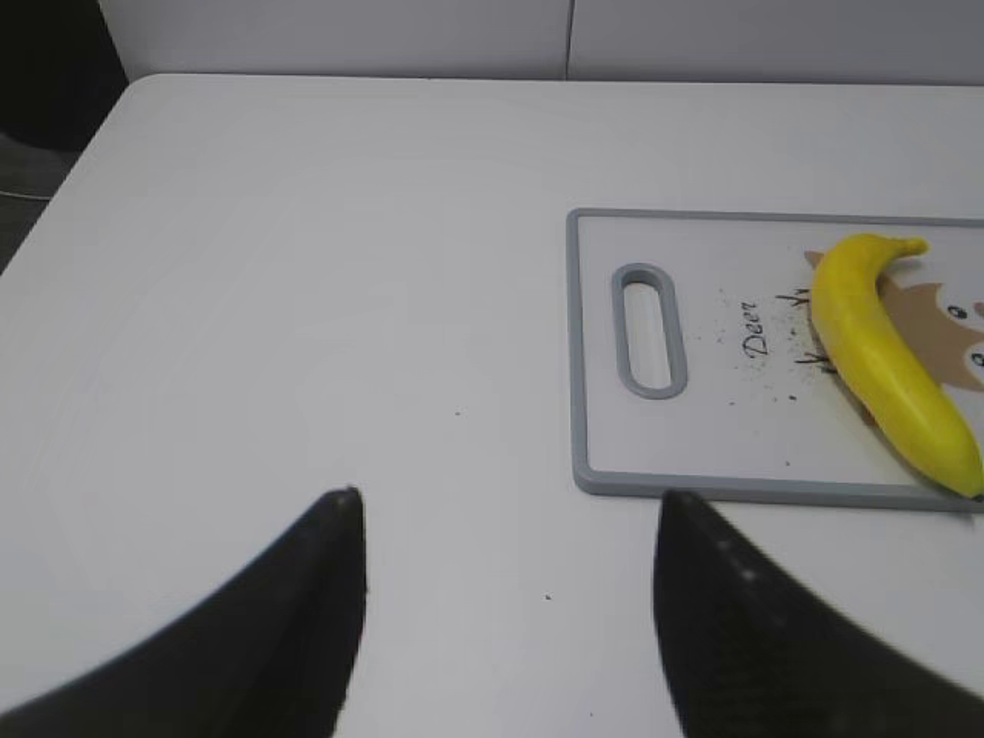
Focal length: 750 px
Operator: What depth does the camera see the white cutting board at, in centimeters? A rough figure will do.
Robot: 42
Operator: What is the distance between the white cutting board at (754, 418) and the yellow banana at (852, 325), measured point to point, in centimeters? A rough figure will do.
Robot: 8
